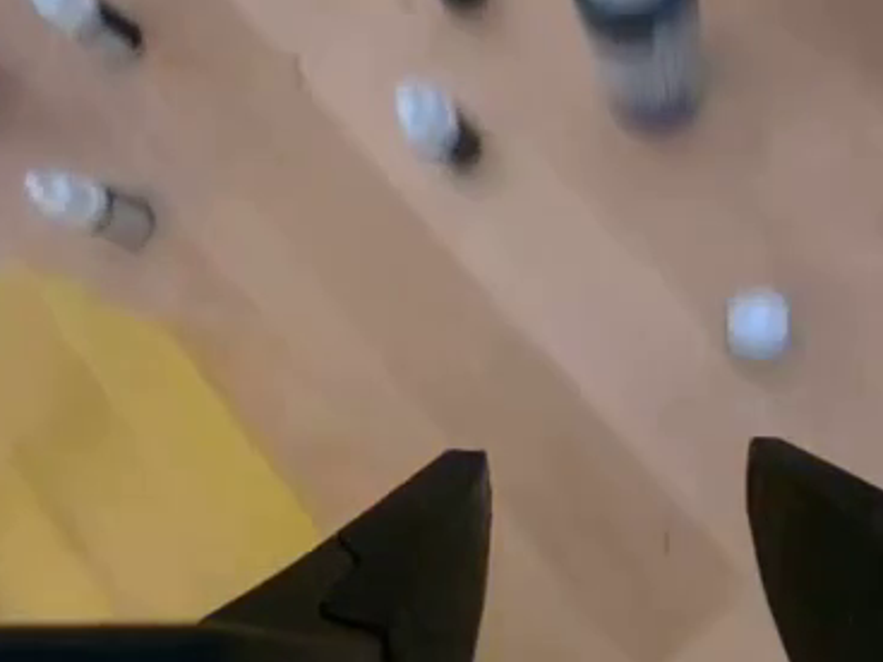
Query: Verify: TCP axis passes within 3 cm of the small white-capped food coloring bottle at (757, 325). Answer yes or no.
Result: No.
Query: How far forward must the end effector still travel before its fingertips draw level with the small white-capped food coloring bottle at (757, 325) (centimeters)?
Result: 11.7 cm.
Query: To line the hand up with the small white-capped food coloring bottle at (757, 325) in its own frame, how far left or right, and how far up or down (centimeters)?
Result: Right: 5.0 cm / down: 2.1 cm.
